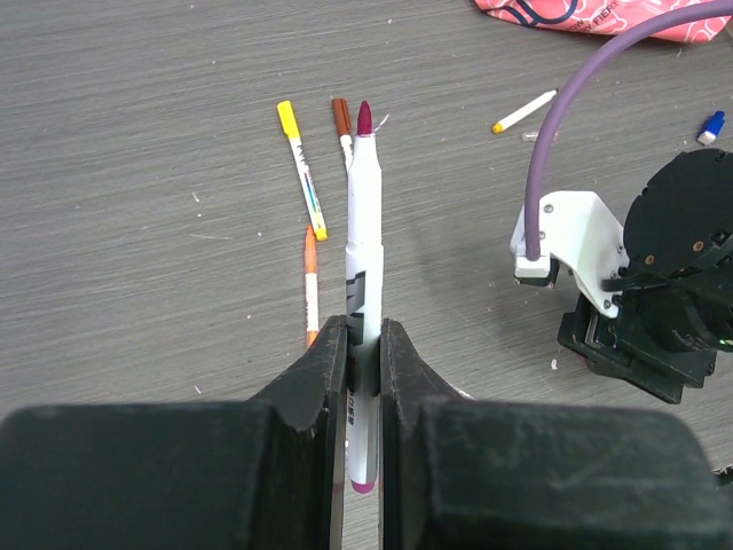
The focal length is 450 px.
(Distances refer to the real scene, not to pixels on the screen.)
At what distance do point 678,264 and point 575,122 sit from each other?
31.7 cm

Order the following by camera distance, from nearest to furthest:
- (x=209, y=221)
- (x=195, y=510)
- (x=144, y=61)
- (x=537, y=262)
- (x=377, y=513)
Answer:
(x=195, y=510), (x=537, y=262), (x=377, y=513), (x=209, y=221), (x=144, y=61)

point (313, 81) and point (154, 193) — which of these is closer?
point (154, 193)

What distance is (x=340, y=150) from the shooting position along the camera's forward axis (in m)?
0.42

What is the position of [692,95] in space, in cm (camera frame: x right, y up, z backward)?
(34.2, 19.1, -46.6)

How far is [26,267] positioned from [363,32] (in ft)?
1.25

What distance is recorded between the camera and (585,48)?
47.2 cm

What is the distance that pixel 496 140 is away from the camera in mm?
434

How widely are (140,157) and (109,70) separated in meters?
0.10

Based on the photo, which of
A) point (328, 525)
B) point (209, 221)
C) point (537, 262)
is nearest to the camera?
point (328, 525)

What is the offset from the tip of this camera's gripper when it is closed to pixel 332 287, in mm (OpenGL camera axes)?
(-27, 9, -234)

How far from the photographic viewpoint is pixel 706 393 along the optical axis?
0.38 metres

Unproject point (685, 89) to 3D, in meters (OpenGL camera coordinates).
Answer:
(0.336, 0.198, -0.468)

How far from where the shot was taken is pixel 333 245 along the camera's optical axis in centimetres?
39.3

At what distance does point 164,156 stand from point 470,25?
0.34 m

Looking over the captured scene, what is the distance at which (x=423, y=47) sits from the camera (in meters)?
0.46

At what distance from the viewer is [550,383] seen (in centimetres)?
37.6

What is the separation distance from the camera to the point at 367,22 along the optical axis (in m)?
0.46

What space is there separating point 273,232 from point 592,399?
0.31 metres

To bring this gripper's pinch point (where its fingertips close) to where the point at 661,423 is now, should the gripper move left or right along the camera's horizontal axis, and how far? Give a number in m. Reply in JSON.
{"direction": "right", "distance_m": 0.025}

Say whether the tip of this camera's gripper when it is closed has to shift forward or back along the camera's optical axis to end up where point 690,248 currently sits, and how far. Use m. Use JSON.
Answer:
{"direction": "forward", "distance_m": 0.028}

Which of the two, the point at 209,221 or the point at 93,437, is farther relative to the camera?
the point at 209,221

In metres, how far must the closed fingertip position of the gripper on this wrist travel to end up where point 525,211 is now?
0.16

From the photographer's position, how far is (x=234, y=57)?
0.44m

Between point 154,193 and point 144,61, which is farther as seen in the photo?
point 144,61

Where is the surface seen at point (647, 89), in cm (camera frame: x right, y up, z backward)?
(29.4, 19.7, -46.4)

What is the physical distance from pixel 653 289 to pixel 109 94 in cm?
47.4
